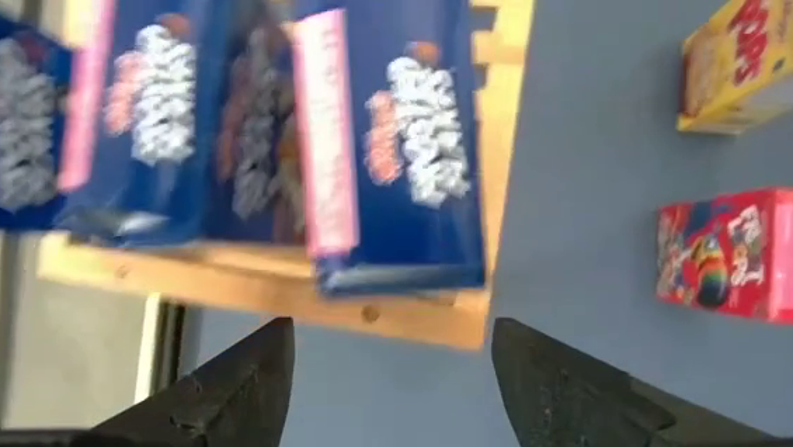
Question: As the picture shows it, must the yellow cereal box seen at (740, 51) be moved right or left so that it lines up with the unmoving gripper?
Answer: left

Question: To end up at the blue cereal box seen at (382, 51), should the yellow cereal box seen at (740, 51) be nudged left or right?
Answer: left

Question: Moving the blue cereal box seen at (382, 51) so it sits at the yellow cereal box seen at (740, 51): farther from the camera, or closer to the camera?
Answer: farther

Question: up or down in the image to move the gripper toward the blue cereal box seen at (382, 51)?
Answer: up

